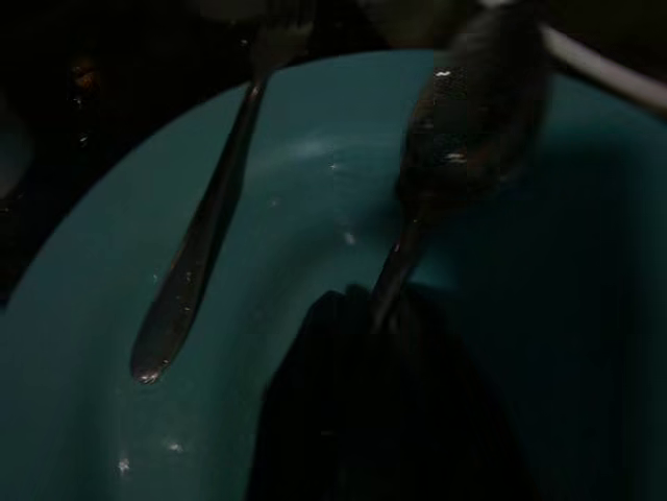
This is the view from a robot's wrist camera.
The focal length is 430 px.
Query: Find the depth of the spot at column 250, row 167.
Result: The depth of the spot at column 250, row 167 is 5.1 inches.
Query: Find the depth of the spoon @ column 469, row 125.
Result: The depth of the spoon @ column 469, row 125 is 4.1 inches.
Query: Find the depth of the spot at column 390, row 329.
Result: The depth of the spot at column 390, row 329 is 3.5 inches.
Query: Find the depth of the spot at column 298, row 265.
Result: The depth of the spot at column 298, row 265 is 5.0 inches.
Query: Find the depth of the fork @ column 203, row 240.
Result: The depth of the fork @ column 203, row 240 is 4.8 inches.
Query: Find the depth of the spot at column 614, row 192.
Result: The depth of the spot at column 614, row 192 is 4.2 inches.
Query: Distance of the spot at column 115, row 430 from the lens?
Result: The z-distance from the camera to the spot at column 115, row 430 is 4.2 inches.
